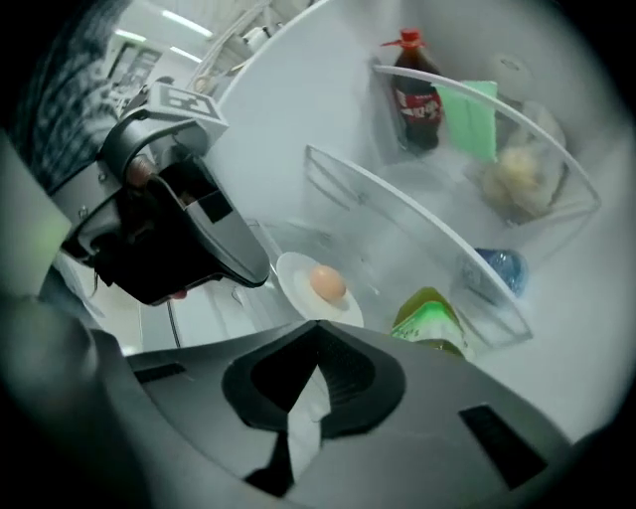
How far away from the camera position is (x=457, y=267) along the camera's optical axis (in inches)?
11.71

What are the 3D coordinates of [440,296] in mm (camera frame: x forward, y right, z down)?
(239, 237, 86)

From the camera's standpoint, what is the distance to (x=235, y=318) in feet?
0.81

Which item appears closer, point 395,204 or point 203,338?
point 203,338

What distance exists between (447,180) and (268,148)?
0.43m

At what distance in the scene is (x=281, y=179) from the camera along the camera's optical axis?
0.24 meters

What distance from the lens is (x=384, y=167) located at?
1.296ft

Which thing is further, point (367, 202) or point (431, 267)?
point (367, 202)

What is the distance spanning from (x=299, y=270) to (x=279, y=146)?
18.9 cm

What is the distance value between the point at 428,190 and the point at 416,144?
5.07 inches

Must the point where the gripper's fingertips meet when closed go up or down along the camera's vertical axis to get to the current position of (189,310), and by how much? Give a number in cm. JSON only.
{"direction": "down", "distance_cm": 4.4}

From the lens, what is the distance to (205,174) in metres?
0.07

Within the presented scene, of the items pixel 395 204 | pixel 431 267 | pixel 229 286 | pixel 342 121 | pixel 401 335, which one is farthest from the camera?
pixel 395 204

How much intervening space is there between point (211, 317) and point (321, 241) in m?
0.35

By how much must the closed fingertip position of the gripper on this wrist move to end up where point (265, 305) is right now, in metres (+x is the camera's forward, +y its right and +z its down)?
(0.113, -0.075, 0.030)

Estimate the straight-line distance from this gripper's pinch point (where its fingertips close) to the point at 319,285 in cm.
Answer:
9.2

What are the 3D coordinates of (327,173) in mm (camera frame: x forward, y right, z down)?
(292, 19, -164)

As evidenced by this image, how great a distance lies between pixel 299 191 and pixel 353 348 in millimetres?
283

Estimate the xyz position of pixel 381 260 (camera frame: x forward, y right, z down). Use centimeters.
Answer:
(41.1, 17.9, 2.5)

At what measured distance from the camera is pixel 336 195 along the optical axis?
0.36m

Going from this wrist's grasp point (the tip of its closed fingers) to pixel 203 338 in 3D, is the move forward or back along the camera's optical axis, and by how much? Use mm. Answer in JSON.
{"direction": "forward", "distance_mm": 74}

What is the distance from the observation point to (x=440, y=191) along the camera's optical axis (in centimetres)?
31.8

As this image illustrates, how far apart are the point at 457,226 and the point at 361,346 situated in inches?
16.46

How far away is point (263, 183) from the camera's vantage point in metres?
0.23

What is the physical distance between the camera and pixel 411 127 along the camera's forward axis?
258mm

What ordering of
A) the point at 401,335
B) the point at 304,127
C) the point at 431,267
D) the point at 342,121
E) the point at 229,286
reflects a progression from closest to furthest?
1. the point at 401,335
2. the point at 304,127
3. the point at 342,121
4. the point at 229,286
5. the point at 431,267

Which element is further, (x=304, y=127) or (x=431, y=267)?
(x=431, y=267)
